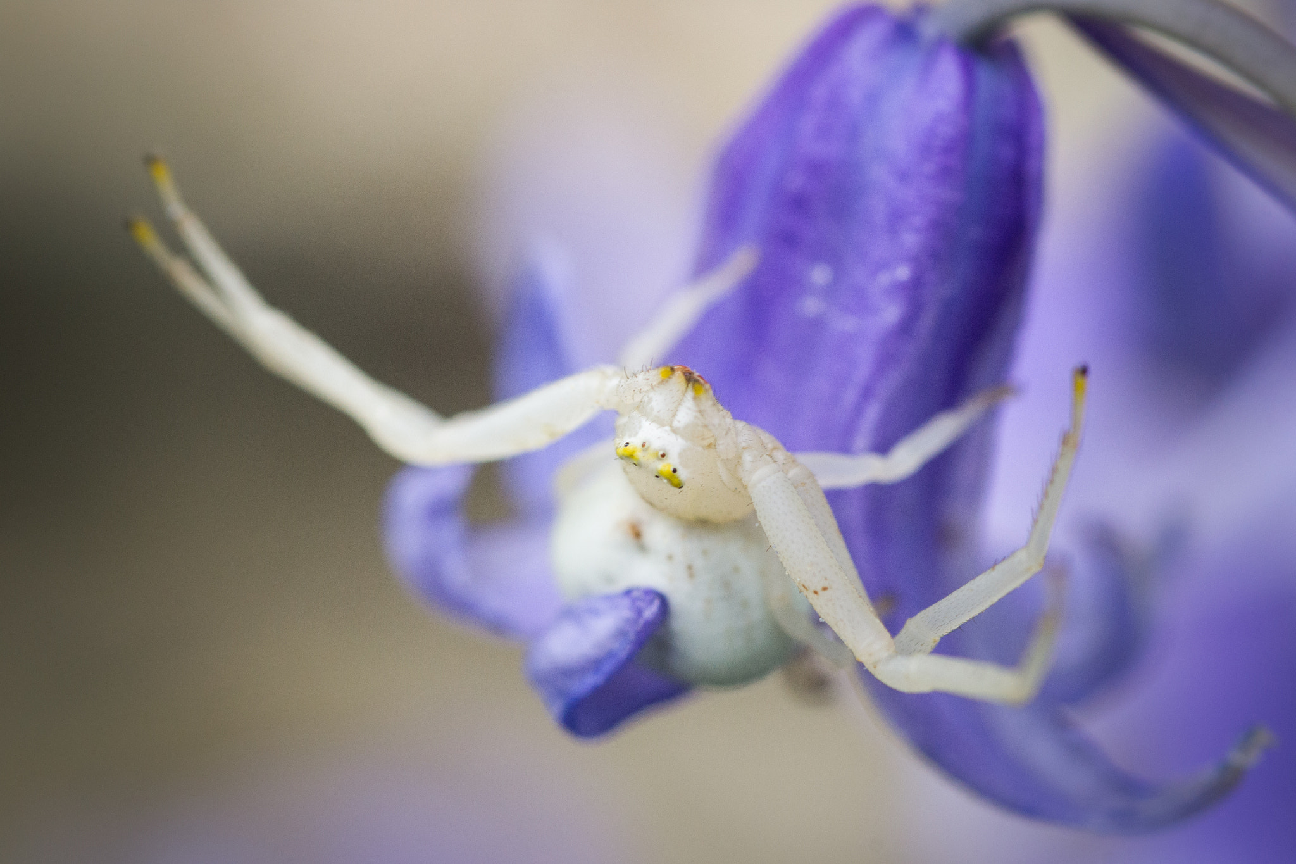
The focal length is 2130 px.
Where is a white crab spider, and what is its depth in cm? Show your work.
Pixel: (672, 488)
Edge pixels: (128, 223), (1048, 651)
Span in pixels = √((1048 − 128)² + (651 − 223)²) = 1015 px
Real span ≈ 1.9 cm
Distance = focal length × real span / span in pixels = 2130 × 1.9 / 1015 = 4.0 cm
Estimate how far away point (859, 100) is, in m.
0.04
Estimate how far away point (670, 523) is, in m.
0.04
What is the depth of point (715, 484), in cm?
3.9
